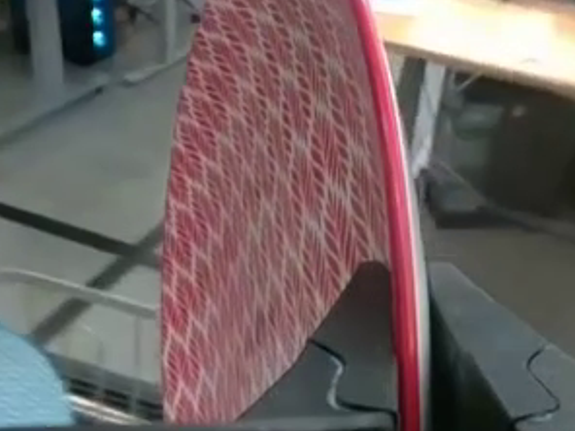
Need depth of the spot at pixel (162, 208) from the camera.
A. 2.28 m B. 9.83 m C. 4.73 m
A.
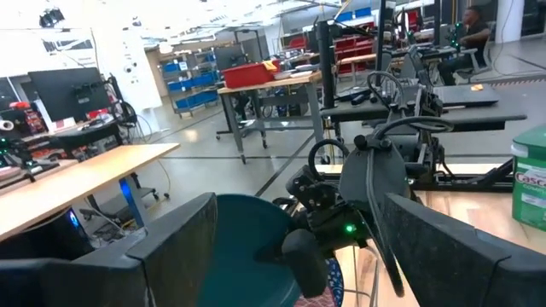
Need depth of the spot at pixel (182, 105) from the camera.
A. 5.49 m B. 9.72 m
A.
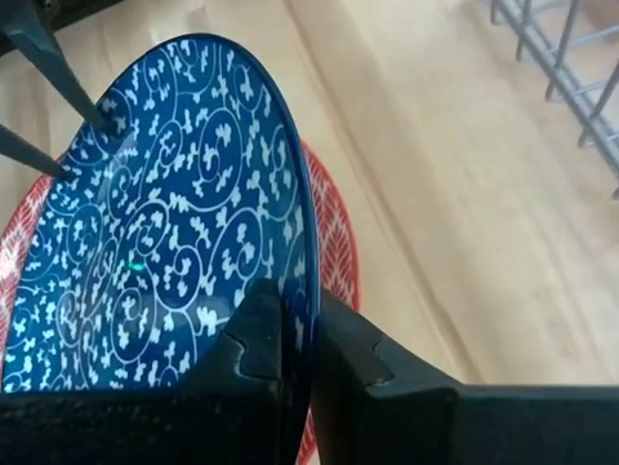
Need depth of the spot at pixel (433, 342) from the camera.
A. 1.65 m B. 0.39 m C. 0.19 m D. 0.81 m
C.
